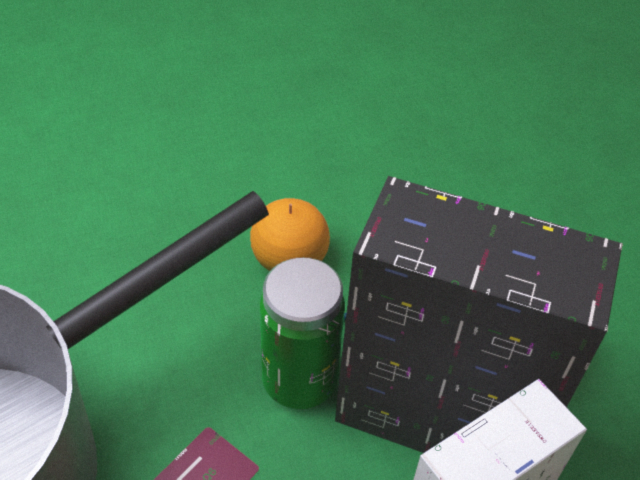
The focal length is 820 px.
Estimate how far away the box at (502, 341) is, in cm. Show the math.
Real span ≈ 14.9 cm
Endpoints: (348, 297), (588, 366)
Span in the image = √((588 - 348)² + (366 - 297)²) = 250 px
Depth = focal length × real span / span in the image = 820 × 14.9 / 250 = 48.9 cm
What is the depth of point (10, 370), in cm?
65.6
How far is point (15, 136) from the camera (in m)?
0.838
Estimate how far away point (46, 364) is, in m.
0.624
